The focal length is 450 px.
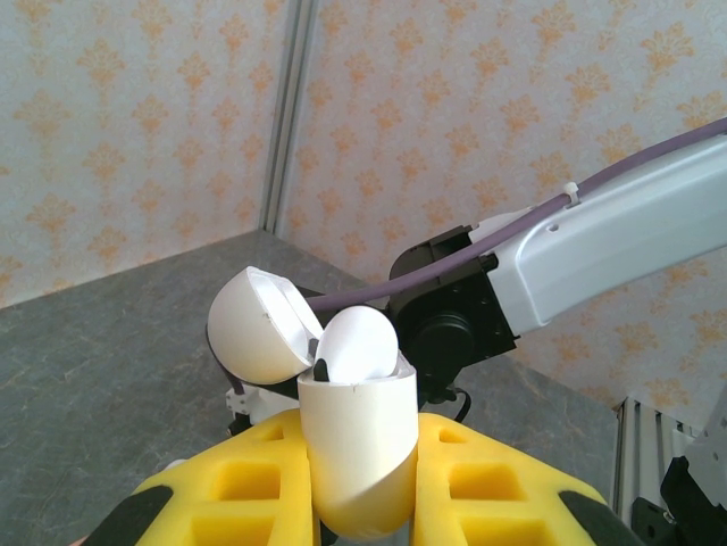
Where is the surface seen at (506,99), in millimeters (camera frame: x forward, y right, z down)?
(662, 221, -260)

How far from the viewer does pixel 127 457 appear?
41.1 centimetres

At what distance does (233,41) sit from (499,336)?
66.1 centimetres

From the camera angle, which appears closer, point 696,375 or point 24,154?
point 24,154

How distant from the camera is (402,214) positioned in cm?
80.3

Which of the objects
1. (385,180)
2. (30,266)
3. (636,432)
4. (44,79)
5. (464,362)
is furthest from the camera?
(385,180)

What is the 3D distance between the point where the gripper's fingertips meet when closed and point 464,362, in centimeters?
16.8

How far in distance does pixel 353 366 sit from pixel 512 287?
0.599 feet

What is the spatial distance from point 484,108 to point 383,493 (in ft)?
2.29

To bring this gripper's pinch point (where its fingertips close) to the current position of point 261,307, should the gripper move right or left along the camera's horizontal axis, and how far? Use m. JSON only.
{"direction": "left", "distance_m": 0.017}

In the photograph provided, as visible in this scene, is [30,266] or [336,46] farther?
[336,46]

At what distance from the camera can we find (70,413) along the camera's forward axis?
0.44 m

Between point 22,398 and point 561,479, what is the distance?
527 millimetres

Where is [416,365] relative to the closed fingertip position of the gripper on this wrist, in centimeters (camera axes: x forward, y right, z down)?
(15.9, 3.2, 1.7)

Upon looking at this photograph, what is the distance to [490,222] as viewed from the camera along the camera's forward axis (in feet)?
0.92

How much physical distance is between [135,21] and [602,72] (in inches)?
24.19

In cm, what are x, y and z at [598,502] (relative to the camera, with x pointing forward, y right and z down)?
(6.5, 3.5, 3.4)

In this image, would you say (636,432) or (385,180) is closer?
(636,432)

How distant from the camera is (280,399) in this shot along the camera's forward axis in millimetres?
357

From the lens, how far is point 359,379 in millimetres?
75

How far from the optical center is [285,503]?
0.211 feet

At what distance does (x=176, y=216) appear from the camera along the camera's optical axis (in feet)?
2.47

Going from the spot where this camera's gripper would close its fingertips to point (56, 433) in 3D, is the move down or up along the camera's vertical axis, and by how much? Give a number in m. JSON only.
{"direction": "down", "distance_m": 0.115}

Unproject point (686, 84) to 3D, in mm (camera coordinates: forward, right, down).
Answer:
(555, 412, -237)

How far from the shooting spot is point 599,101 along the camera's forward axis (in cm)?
60.5

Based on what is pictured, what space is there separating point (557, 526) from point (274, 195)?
2.938 ft

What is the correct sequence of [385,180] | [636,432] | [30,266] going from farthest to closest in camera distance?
[385,180] > [636,432] > [30,266]
